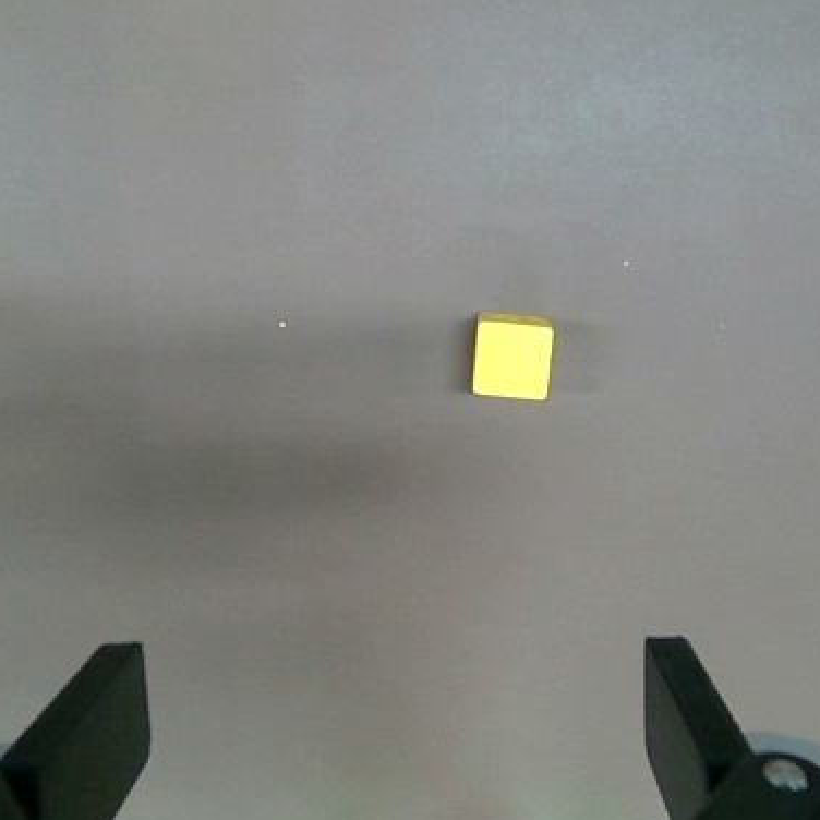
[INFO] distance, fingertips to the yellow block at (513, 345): 40.5 centimeters
